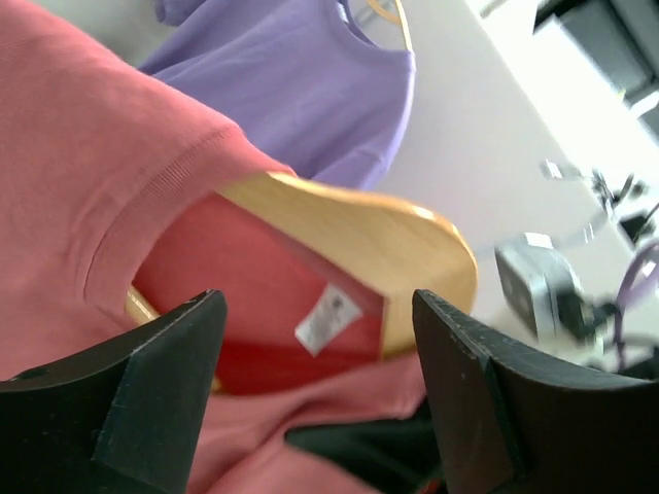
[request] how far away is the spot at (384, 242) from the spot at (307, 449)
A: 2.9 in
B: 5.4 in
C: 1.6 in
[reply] B
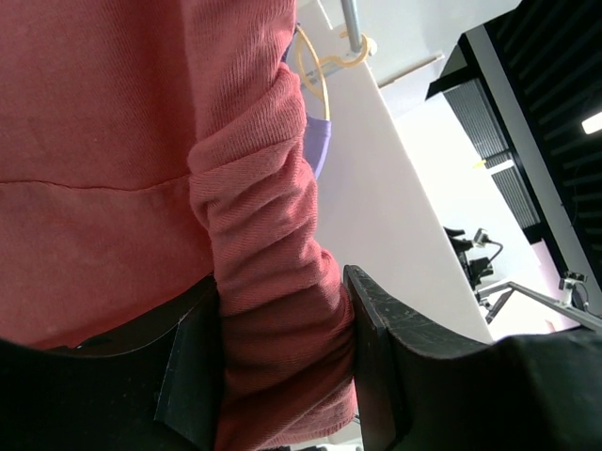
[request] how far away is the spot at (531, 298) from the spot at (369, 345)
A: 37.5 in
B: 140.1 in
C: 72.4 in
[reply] C
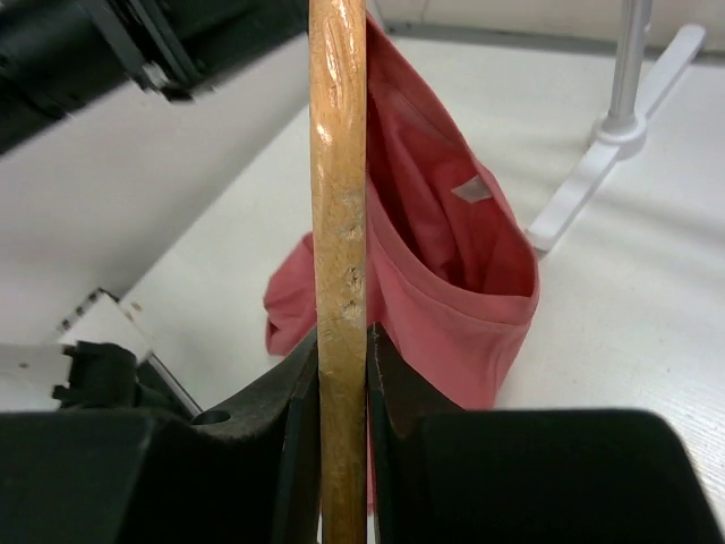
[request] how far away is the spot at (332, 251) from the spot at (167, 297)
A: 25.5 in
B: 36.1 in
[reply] A
